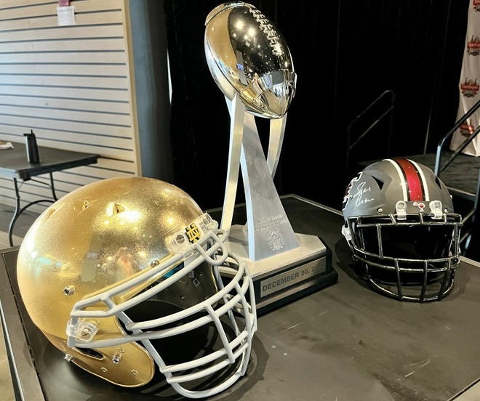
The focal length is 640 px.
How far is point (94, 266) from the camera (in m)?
0.882
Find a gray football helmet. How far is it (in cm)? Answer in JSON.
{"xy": [403, 229], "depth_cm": 123.7}
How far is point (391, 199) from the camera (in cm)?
113.8
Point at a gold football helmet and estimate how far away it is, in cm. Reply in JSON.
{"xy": [139, 288], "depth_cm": 88.3}
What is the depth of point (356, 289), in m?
1.135
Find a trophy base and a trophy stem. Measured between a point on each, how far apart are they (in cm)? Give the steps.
Trophy base: at (286, 270), depth ≈ 109.4 cm
Trophy stem: at (262, 200), depth ≈ 112.6 cm
Gap across the image ≈ 12.6 cm
Depth gap = 112.6 - 109.4 = 3.2 cm
Straight-line distance = sqrt(gap across the image^2 + depth gap^2) = sqrt(12.6^2 + 3.2^2) = 13.0 cm
